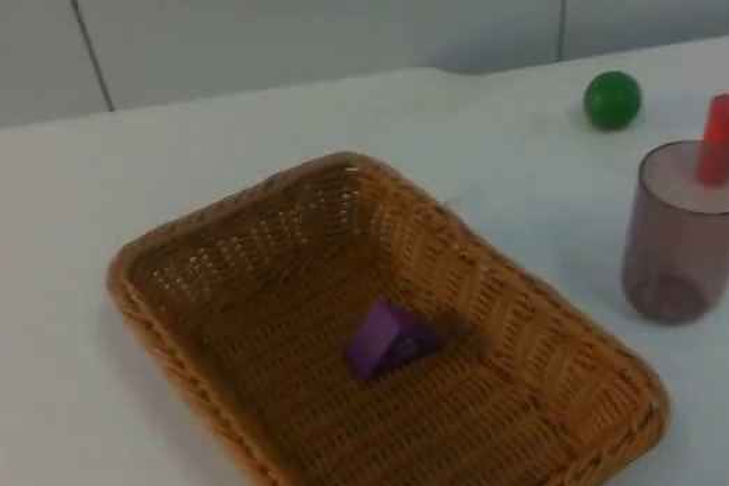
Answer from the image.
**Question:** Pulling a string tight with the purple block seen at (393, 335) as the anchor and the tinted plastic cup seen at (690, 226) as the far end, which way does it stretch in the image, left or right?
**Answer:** Right.

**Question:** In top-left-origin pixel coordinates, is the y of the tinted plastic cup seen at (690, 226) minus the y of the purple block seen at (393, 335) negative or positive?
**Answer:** Negative.

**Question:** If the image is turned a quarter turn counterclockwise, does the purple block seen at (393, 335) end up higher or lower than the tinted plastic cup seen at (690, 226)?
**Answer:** Lower.

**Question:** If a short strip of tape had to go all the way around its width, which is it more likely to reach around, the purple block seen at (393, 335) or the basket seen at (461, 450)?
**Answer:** The purple block.

